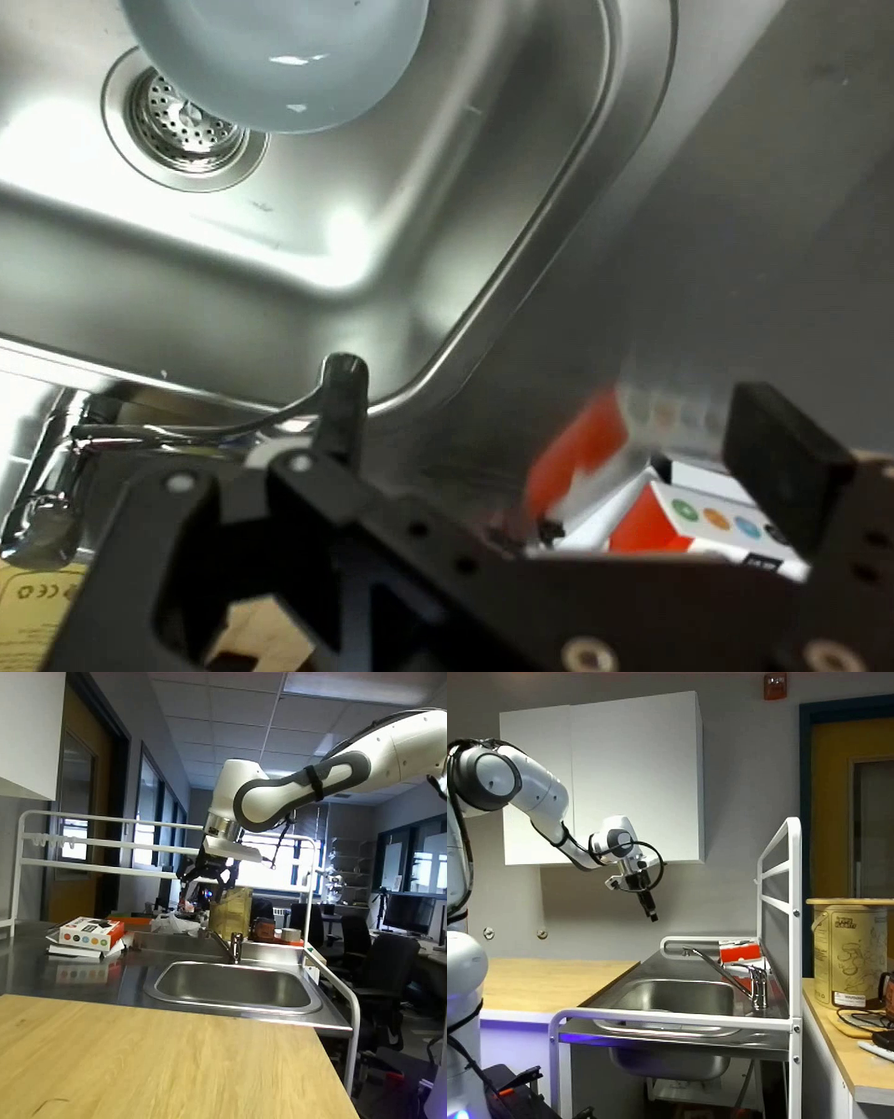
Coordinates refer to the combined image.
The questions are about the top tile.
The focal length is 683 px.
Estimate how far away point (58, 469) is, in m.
0.47
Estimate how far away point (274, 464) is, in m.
0.12
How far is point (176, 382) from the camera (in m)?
0.52
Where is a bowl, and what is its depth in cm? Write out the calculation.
Position in the image: (295, 66)
Endpoints: (155, 66), (407, 66)
Apparent span = 407 - 155 = 252 px
Real span ≈ 16.8 cm
Depth = focal length × real span / apparent span = 683 × 16.8 / 252 = 45.5 cm
